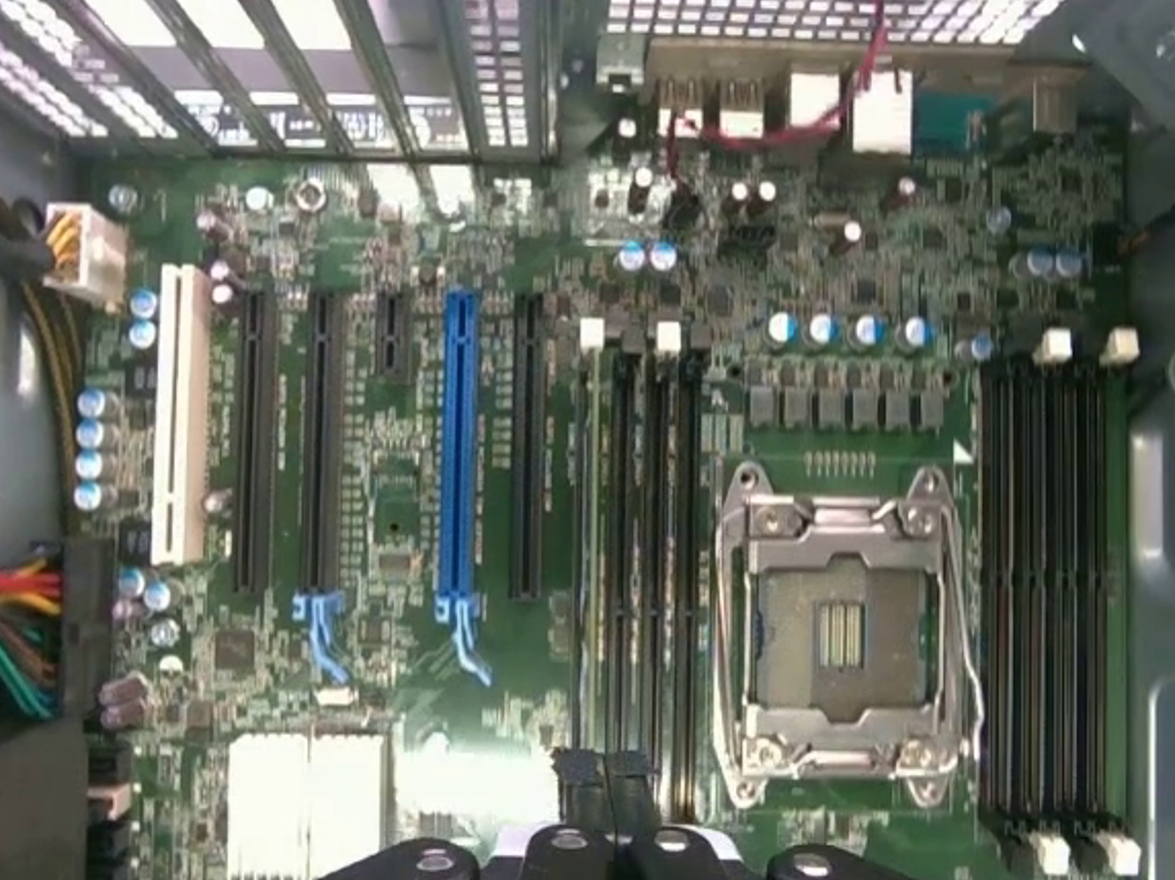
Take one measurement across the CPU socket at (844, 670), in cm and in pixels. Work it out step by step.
Real span: about 8.4 cm
Edge pixels: (844, 497), (844, 778)
Span in the image = 778 - 497 = 281 px
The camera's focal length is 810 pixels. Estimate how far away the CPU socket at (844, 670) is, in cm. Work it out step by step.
Depth = focal length * real span / span in the image = 810 * 8.4 / 281 = 24.2 cm
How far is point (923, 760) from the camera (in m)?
0.239
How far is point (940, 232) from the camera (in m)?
0.249
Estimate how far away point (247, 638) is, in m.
0.242
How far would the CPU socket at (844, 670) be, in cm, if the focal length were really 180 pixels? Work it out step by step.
Depth = focal length * real span / span in the image = 180 * 8.4 / 281 = 5.4 cm
